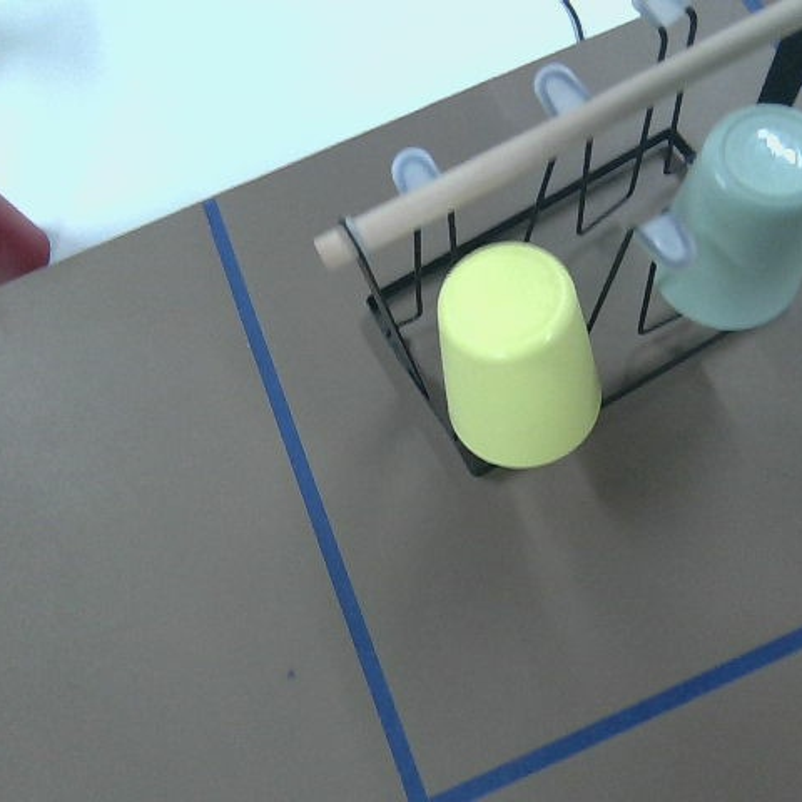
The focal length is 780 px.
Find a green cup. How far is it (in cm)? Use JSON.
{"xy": [518, 360], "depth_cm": 30.6}
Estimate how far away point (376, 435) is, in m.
0.477
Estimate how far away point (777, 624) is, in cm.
42.9
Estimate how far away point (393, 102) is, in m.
0.679
